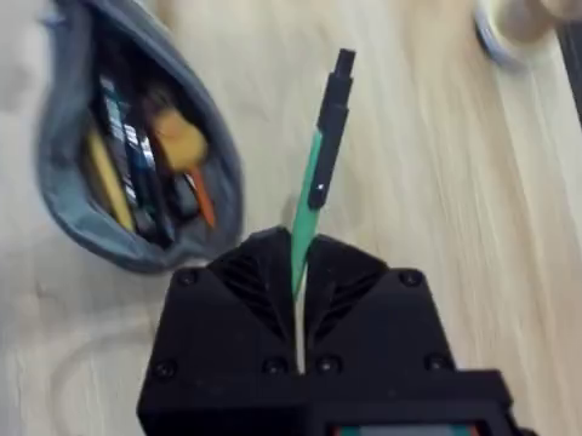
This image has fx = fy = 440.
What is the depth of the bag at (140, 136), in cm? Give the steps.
Physical size ≈ 12.0 cm
Endpoints: (39, 136), (229, 136)
Size in the image = 229 - 39 = 190 px
Depth = focal length * physical size / size in the image = 440 * 12.0 / 190 = 27.8 cm
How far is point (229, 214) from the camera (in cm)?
33.7
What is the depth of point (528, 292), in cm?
42.5
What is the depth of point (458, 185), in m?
0.425
